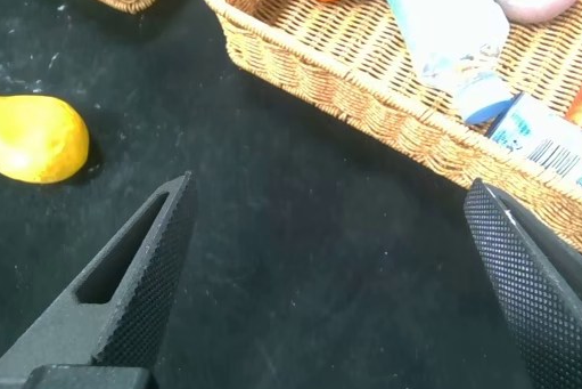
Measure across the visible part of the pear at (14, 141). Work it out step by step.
True size ≈ 6.3 cm
Edge pixels: (13, 180), (16, 96)
Size in the image = √((16 − 13)² + (180 − 96)²) = 84 px
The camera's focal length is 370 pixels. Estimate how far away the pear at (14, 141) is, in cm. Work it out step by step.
Depth = focal length × true size ÷ size in the image = 370 × 6.3 ÷ 84 = 27.8 cm
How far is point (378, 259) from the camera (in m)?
0.27
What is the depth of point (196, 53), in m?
0.33
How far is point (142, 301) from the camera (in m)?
0.09
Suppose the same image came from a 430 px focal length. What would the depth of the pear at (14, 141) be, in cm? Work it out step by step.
Depth = focal length × true size ÷ size in the image = 430 × 6.3 ÷ 84 = 32.2 cm
